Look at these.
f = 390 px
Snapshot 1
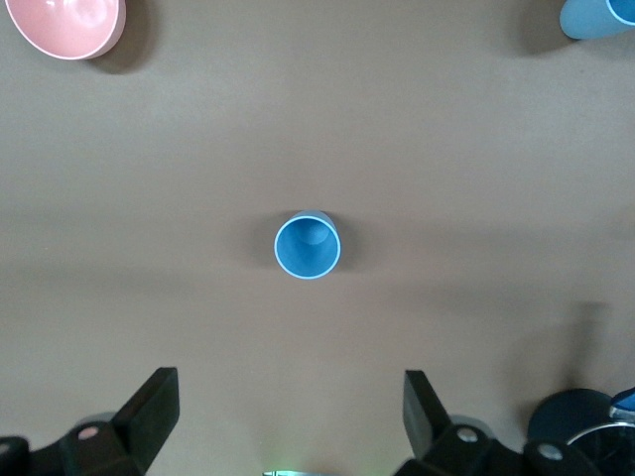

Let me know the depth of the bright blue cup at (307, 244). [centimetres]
56.1
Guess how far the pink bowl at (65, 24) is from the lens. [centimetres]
49.2
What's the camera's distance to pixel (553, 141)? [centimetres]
51.1
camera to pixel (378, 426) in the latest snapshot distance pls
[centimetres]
64.4
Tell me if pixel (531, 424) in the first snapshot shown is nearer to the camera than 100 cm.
Yes.
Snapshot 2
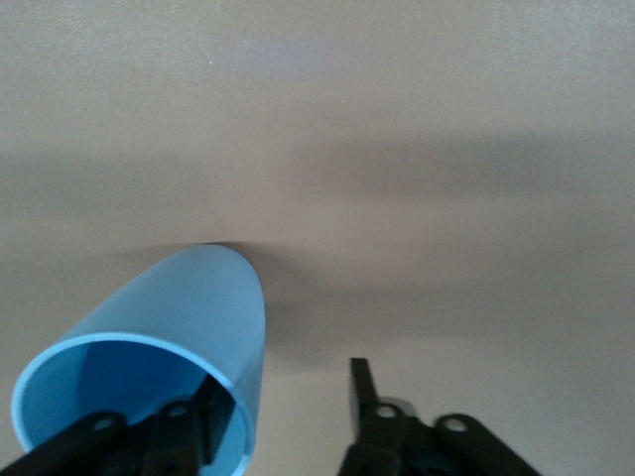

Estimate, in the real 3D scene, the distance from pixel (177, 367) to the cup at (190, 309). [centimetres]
7.9
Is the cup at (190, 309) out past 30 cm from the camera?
No.
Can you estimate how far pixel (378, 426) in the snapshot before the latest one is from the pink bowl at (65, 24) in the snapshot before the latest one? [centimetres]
74.7
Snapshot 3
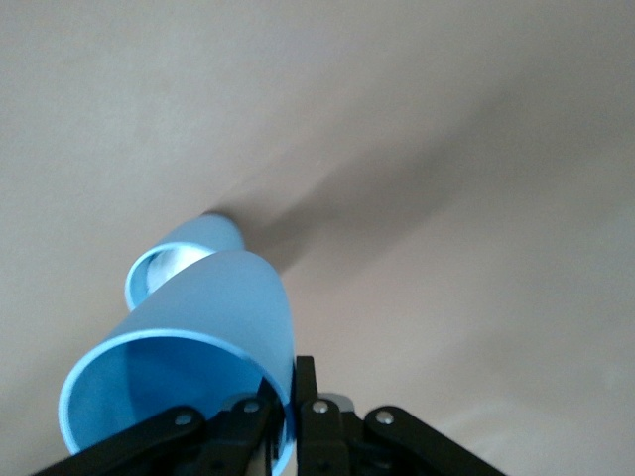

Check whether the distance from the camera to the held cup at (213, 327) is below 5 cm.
No.
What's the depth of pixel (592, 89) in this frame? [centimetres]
33.2
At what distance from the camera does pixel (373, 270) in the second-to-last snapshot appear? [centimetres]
22.1
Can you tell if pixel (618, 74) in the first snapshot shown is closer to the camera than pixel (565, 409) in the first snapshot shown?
Yes.
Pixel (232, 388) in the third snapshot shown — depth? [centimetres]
18.9
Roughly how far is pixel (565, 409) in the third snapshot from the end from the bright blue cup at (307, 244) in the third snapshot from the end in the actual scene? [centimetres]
46.1
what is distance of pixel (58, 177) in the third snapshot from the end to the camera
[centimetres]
55.5
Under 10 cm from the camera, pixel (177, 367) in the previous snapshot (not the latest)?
No.
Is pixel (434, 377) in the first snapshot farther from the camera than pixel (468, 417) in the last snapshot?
Yes.
